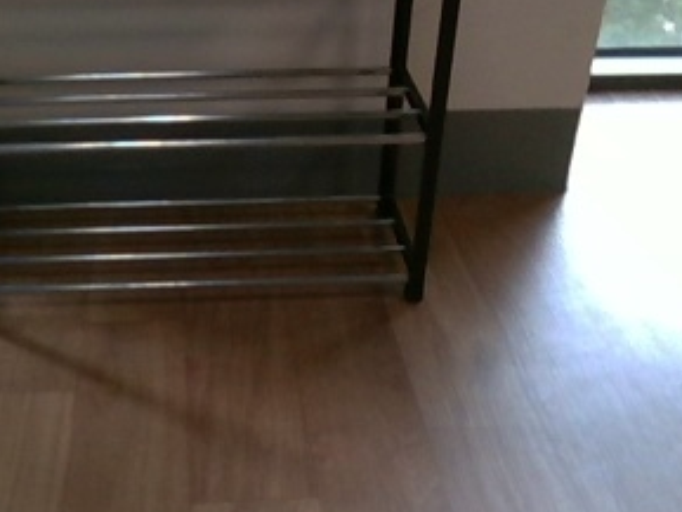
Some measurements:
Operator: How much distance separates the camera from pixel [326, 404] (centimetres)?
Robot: about 88.1 centimetres
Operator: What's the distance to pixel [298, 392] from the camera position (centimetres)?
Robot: about 89.1 centimetres
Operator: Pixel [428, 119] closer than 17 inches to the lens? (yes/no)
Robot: no
